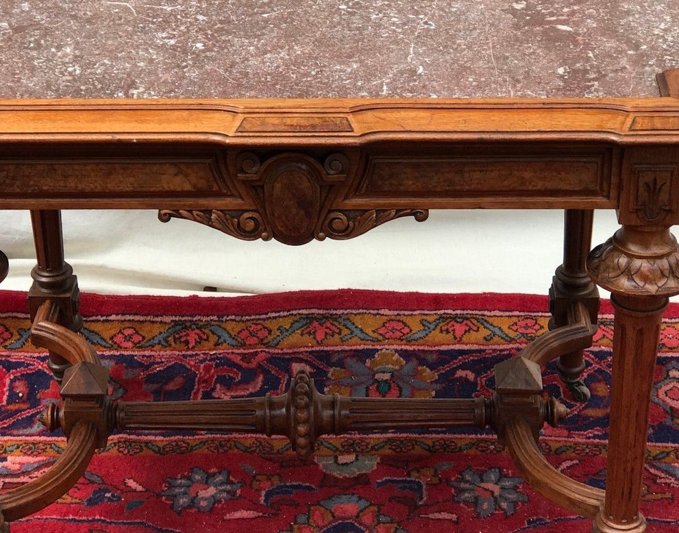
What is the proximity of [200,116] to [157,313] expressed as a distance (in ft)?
4.21

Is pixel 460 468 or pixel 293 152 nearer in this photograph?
pixel 293 152

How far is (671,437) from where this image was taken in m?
2.47

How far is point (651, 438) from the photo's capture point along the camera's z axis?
2.47m

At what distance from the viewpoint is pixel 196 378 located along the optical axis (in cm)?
265

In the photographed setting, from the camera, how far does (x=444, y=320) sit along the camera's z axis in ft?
9.17

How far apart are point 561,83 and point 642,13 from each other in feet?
0.82

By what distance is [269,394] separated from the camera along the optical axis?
2.33m

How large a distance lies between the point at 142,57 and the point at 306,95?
24 cm

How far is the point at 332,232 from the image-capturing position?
1683 millimetres

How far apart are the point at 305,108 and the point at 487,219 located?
1.66 metres

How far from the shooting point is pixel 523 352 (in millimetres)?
2247

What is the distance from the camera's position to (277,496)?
7.57ft

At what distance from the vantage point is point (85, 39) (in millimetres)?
1776

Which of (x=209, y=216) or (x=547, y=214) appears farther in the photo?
(x=547, y=214)

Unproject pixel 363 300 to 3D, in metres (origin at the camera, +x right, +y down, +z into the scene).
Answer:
(0.05, 0.07, 2.83)

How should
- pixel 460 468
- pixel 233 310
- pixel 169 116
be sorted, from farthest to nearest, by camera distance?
1. pixel 233 310
2. pixel 460 468
3. pixel 169 116

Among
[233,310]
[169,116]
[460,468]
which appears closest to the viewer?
[169,116]

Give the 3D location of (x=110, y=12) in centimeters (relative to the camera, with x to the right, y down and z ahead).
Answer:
(-32, -36, 185)

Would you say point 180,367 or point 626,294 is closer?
point 626,294

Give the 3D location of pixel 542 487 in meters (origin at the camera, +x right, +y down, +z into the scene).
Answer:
(0.31, 0.34, 2.03)

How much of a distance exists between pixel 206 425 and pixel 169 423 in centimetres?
6

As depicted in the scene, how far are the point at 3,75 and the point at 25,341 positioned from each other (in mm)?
1172
